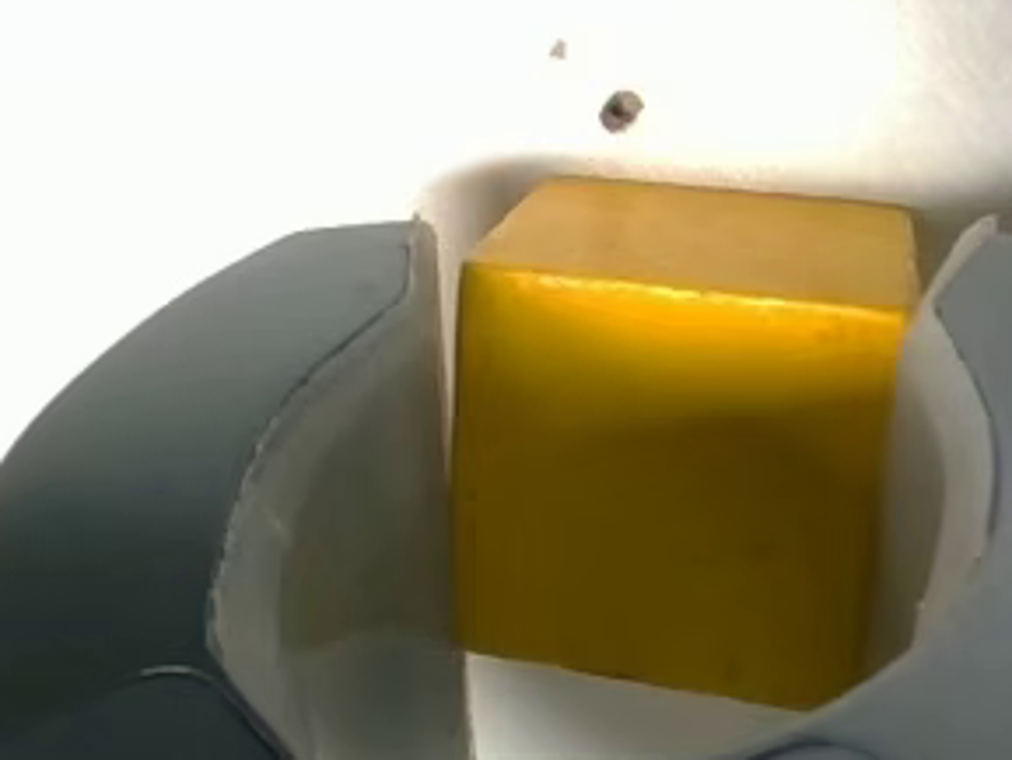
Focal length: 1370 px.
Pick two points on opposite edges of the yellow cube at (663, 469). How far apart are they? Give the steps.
Physical size ≈ 5.1 cm
Opposite edges: (634, 679), (703, 186)
Size in the image = √((703 − 634)² + (679 − 186)²) = 498 px
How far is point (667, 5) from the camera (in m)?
0.15
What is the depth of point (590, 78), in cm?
15.2
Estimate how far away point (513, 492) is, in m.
0.12
